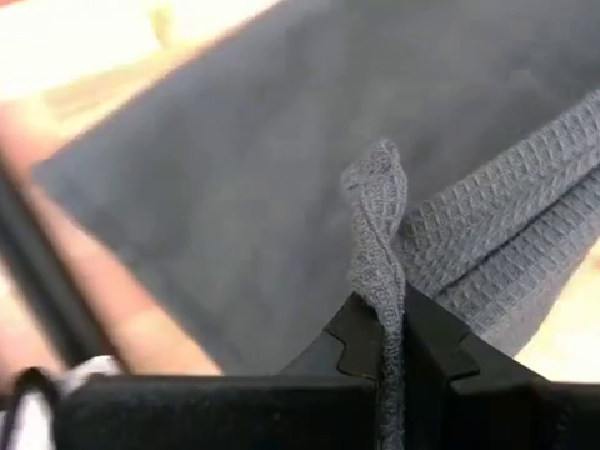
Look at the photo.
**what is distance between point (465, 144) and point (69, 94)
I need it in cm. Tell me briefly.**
roughly 24.8 centimetres

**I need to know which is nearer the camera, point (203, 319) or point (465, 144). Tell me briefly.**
Going with point (203, 319).

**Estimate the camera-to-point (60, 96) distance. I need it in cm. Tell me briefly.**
The depth is 22.7 centimetres.

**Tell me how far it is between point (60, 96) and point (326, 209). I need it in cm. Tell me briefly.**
Approximately 15.9 centimetres.

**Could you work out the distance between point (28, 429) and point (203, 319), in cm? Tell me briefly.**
They're about 9.6 centimetres apart.

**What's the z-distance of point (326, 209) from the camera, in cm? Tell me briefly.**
The camera is 25.6 centimetres from point (326, 209).

